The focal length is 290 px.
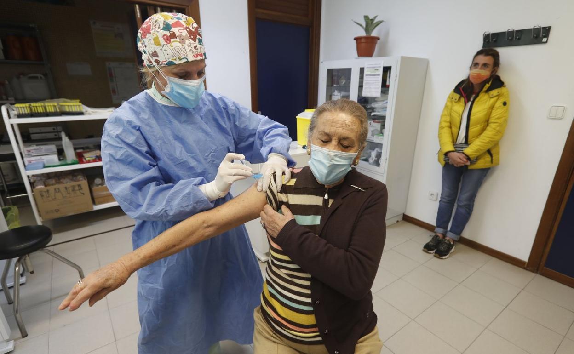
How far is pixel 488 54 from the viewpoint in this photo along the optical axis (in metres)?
2.00

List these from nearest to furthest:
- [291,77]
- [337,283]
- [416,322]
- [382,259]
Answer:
[337,283], [416,322], [382,259], [291,77]

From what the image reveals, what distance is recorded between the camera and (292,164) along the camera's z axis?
1.15 metres

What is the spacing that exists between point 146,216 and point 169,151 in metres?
0.24

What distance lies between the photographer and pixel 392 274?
2164 millimetres

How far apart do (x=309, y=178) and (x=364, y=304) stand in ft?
1.41

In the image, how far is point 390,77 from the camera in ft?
7.98

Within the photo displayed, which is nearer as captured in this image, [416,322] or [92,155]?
[416,322]

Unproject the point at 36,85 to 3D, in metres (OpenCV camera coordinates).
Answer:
(-3.04, -1.11, 3.51)

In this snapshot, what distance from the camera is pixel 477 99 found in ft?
6.93

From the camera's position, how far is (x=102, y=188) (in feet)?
9.47

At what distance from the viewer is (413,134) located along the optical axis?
8.81 ft

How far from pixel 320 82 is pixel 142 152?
2.51m

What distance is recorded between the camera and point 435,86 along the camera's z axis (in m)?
2.50

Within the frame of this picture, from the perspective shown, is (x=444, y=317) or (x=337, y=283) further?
(x=444, y=317)

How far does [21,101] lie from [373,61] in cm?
404

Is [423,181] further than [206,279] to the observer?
Yes

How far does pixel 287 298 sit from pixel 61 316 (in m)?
1.74

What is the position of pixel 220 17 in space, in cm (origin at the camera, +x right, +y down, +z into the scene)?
(-62, -149, 269)

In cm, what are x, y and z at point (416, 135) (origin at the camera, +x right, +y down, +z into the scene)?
(122, -39, 272)

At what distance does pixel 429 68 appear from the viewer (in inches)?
99.4

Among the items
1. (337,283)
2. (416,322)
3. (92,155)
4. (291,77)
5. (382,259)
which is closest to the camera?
(337,283)

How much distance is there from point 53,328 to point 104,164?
148 cm
